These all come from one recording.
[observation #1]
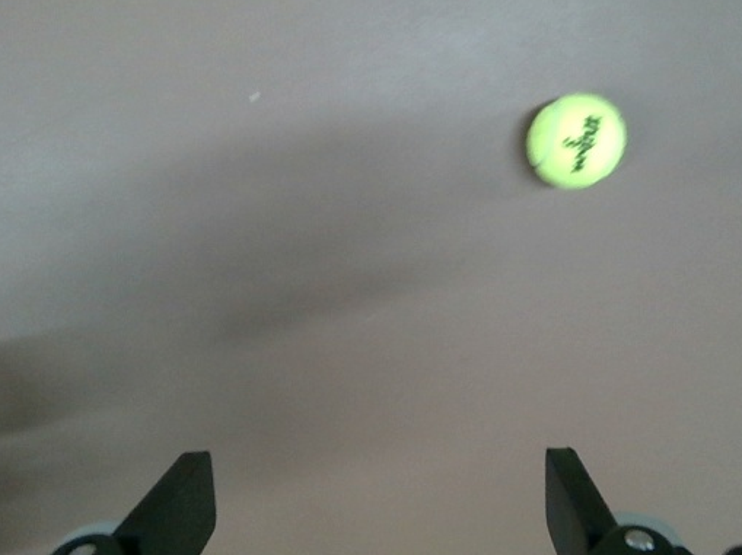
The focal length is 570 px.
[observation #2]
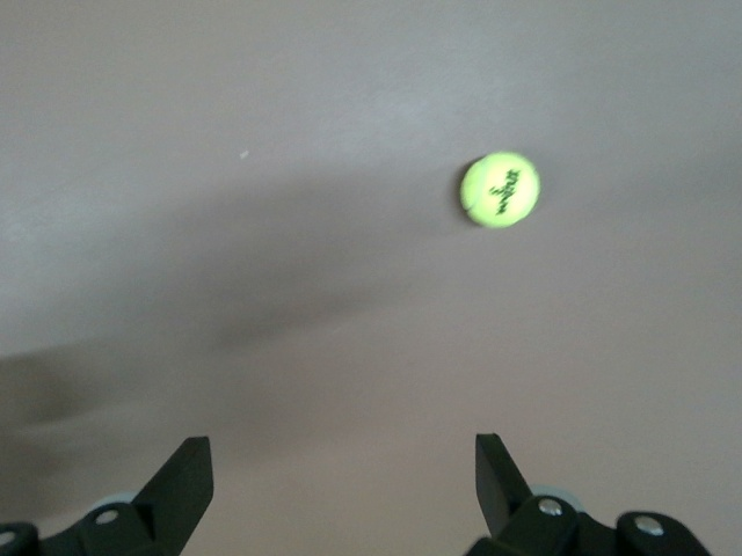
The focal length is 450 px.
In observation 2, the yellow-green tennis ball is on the right.
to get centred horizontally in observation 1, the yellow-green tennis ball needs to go left.
